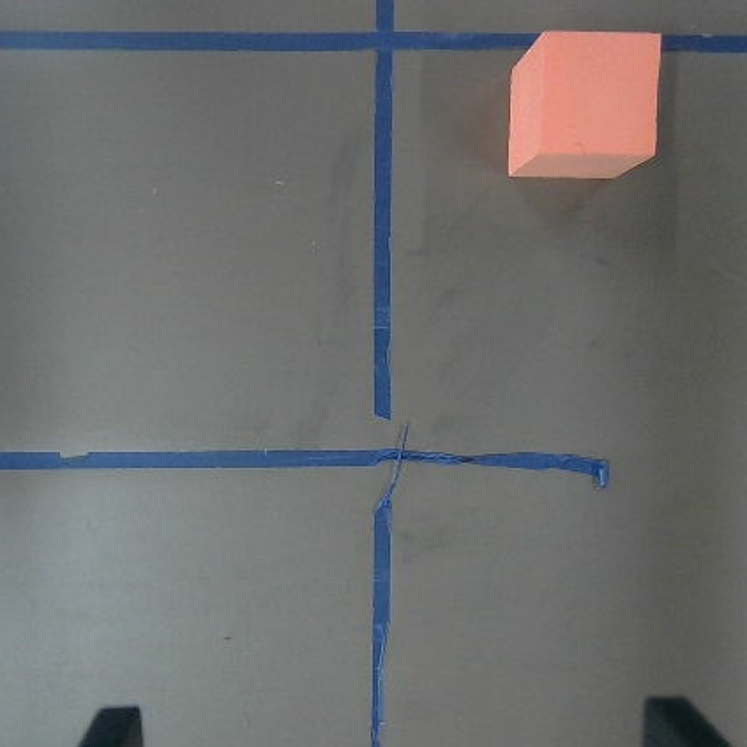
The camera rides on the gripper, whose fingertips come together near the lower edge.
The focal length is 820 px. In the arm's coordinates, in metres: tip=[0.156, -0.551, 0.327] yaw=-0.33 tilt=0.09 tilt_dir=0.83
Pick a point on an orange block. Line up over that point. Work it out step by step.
Orange block: at (583, 87)
Going straight down, the gripper lands at: (333, 510)
Gap right in the image ~ 0.127 m
Gap up in the image ~ 0.221 m
Image right, in the arm's axes = (cos(yaw), sin(yaw)) = (cos(-0.33), sin(-0.33)) = (0.946, -0.324)
Image up, in the arm's axes = (-sin(yaw), cos(yaw)) = (0.324, 0.946)
Move = gap right * image right + gap up * image up = 0.127 * (0.946, -0.324) + 0.221 * (0.324, 0.946) = (0.192, 0.168) m
Target = tip + move = (0.156, -0.551) + (0.192, 0.168) = (0.348, -0.383) m
Length of the move = sqrt(0.192**2 + 0.168**2) = 0.255 m
Lined up before moving (within 0.02 m)? 0.255 >= 0.02, so no
